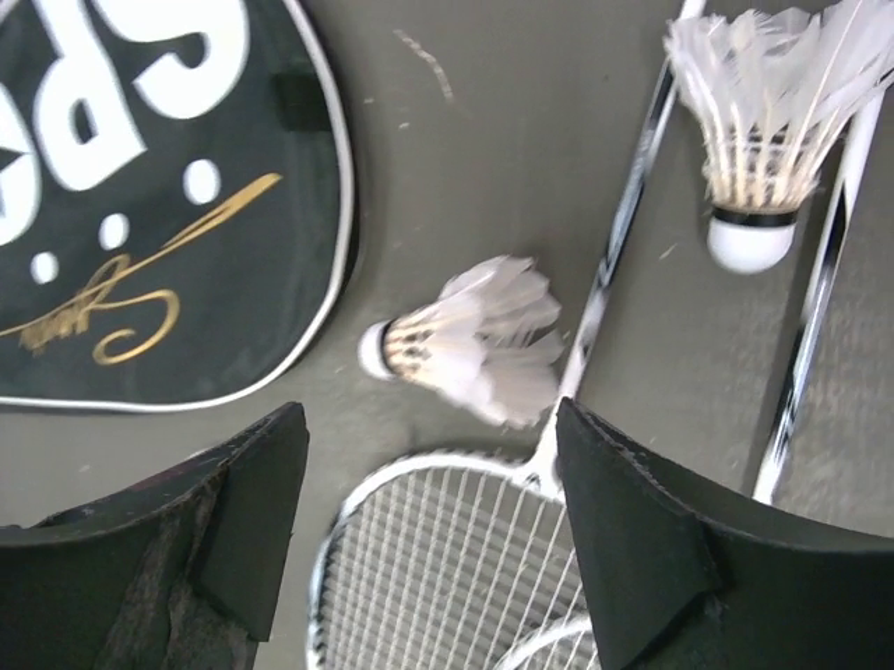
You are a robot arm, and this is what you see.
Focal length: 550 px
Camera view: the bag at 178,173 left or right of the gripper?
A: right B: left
B: left
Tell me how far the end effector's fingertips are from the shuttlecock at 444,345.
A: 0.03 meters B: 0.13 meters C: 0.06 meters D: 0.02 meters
C: 0.06 meters
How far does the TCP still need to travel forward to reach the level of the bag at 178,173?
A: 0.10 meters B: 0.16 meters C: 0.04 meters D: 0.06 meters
B: 0.16 meters
